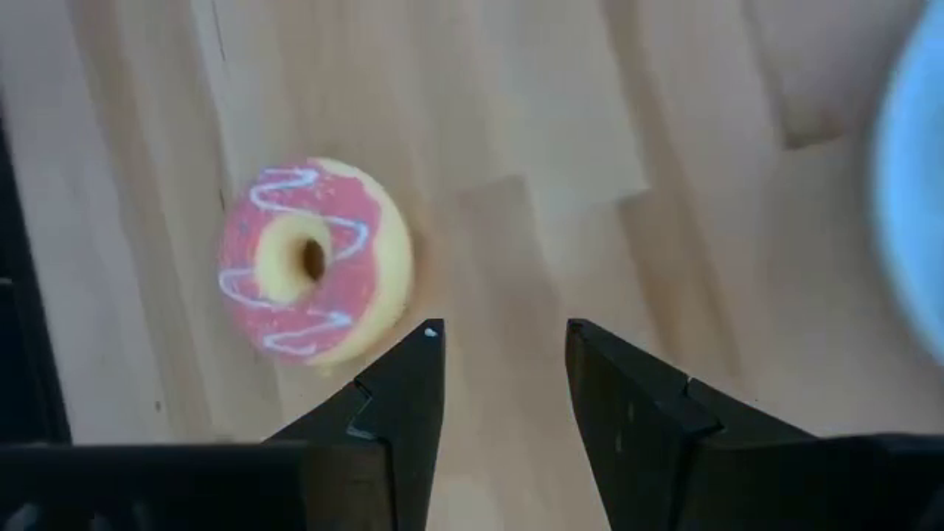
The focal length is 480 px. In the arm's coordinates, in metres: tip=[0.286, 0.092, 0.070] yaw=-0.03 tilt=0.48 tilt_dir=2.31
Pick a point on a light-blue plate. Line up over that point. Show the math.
Light-blue plate: pixel (909, 133)
Going straight down, the gripper lands at: (567, 309)
Error right in the image: about 0.101 m
Error up in the image: about 0.057 m
Image right, in the arm's axes = (cos(yaw), sin(yaw)) = (cos(-0.03), sin(-0.03)) = (1.000, -0.030)
Image up, in the arm's axes = (-sin(yaw), cos(yaw)) = (0.030, 1.000)
Move = error right * image right + error up * image up = 0.101 * (1.000, -0.030) + 0.057 * (0.030, 1.000) = (0.103, 0.054) m
New position = tip + move = (0.286, 0.092) + (0.103, 0.054) = (0.389, 0.146) m
Length of the move = sqrt(0.103^2 + 0.054^2) = 0.116 m
Lined up already (within 0.02 m)? 0.116 >= 0.02, so no
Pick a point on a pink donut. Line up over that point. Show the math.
Pink donut: pixel (313, 319)
Going straight down, the gripper lands at: (567, 309)
Error right in the image: about -0.089 m
Error up in the image: about -0.004 m
Image right, in the arm's axes = (cos(yaw), sin(yaw)) = (cos(-0.03), sin(-0.03)) = (1.000, -0.030)
Image up, in the arm's axes = (-sin(yaw), cos(yaw)) = (0.030, 1.000)
Move = error right * image right + error up * image up = -0.089 * (1.000, -0.030) + (-0.004) * (0.030, 1.000) = (-0.089, -0.001) m
New position = tip + move = (0.286, 0.092) + (-0.089, -0.001) = (0.197, 0.091) m
Length of the move = sqrt((-0.089)^2 + (-0.001)^2) = 0.089 m
Lined up already (within 0.02 m)? 0.089 >= 0.02, so no
